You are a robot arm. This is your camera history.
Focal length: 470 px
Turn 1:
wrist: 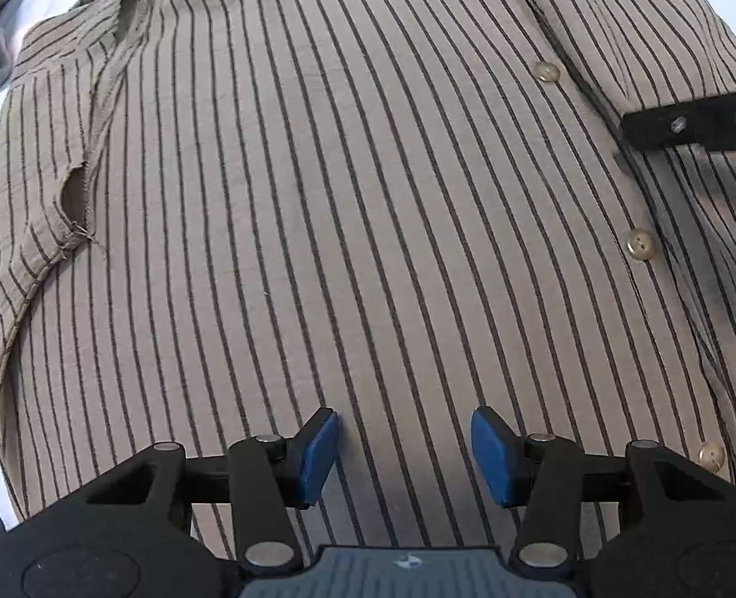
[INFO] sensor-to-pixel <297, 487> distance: 9.2 cm
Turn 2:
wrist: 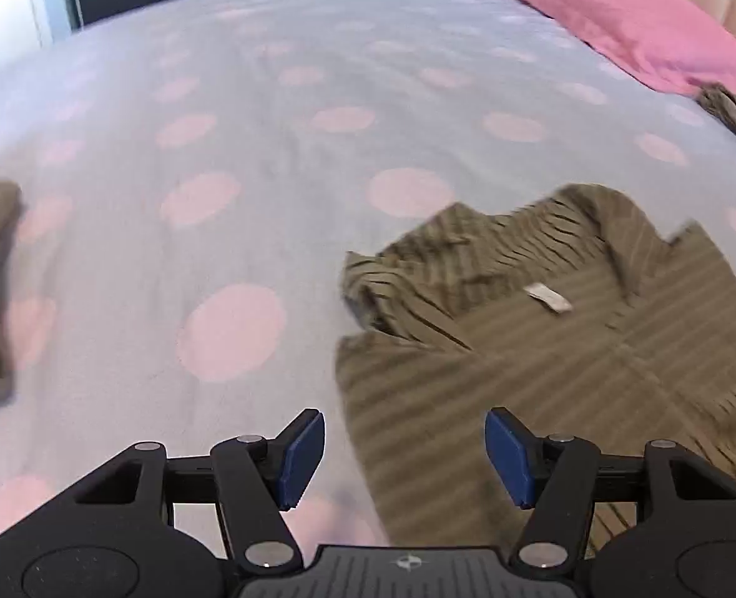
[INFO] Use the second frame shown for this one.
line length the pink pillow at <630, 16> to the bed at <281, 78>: 68.4 cm
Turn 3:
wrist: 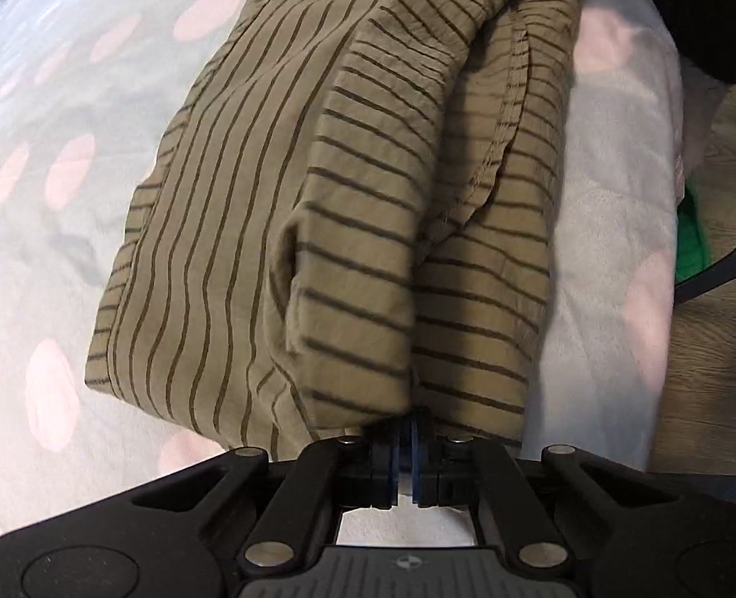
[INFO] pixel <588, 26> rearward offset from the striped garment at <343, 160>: 7.5 cm
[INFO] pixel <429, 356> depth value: 17.3 cm
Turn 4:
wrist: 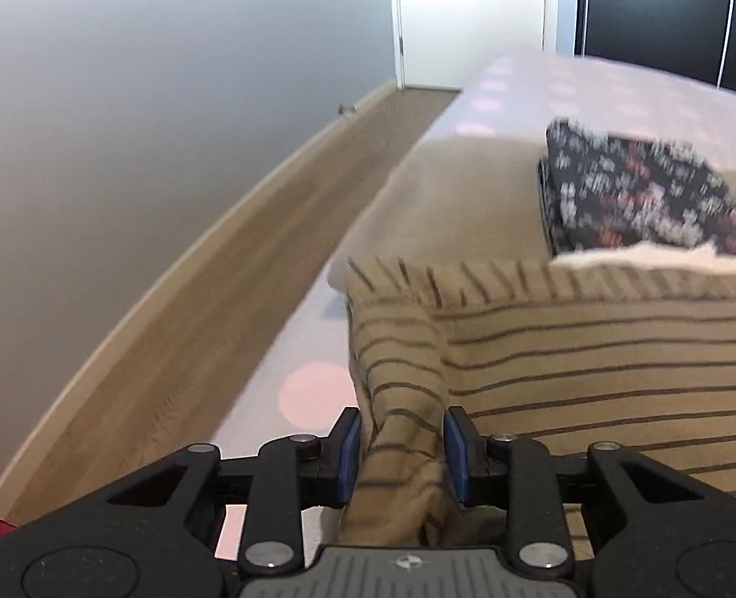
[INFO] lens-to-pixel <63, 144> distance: 82.1 cm
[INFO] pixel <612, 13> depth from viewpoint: 161.8 cm
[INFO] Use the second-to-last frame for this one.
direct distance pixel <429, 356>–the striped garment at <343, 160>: 7.8 cm
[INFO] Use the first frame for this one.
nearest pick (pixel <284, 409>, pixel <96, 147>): pixel <284, 409>
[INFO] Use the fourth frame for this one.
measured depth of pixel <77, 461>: 92.5 cm
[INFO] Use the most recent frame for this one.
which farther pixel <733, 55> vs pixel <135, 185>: pixel <733, 55>
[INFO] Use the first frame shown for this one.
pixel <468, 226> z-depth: 18.6 cm
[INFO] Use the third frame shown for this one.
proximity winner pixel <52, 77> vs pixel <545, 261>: pixel <545, 261>
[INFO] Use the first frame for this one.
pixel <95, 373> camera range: 18.7 cm
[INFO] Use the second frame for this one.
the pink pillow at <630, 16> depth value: 67.9 cm
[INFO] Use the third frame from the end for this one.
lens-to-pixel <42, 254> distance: 33.3 cm
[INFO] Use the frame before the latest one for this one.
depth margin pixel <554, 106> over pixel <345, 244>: 5.5 cm
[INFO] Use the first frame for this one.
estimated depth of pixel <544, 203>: 18.5 cm
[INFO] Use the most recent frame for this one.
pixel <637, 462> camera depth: 7.7 cm
